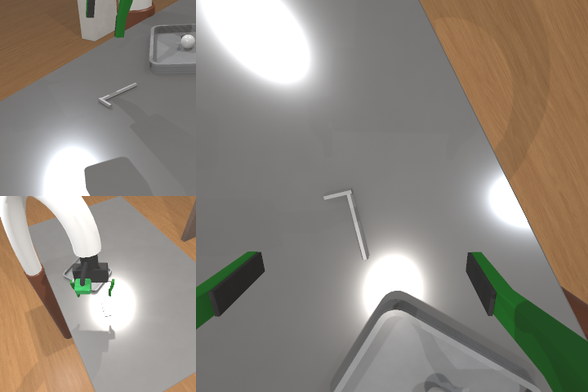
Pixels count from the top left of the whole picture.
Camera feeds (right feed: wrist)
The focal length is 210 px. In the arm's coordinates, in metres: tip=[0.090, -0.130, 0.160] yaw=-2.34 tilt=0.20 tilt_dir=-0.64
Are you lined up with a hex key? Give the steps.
Hex key: pixel (353, 216)
Spot straight below the gripper: (384, 220)
Gap right in the picture ≈ -0.030 m
Gap up in the picture ≈ 0.005 m
Picture right, in the arm's axes = (cos(yaw), sin(yaw)) = (cos(-2.34), sin(-2.34)) = (-0.696, -0.718)
Picture up, in the arm's axes = (-sin(yaw), cos(yaw)) = (0.718, -0.696)
Move = gap right * picture right + gap up * picture up = -0.030 * (-0.696, -0.718) + 0.005 * (0.718, -0.696) = (0.024, 0.018) m
Goal = tip + move = (0.090, -0.130) + (0.024, 0.018) = (0.114, -0.112) m
Distance to move = sqrt(0.024^2 + 0.018^2) = 0.030 m
Lined up (within 0.02 m)? 0.030 >= 0.02, so no
